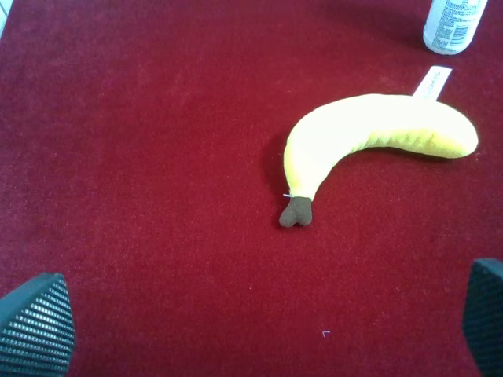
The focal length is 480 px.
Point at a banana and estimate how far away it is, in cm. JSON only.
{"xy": [346, 126], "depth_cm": 40.9}
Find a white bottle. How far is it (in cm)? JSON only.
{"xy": [453, 20], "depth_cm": 46.2}
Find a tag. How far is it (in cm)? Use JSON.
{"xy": [432, 84], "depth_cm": 47.4}
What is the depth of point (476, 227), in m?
0.39
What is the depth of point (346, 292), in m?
0.36
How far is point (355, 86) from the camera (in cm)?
48.1
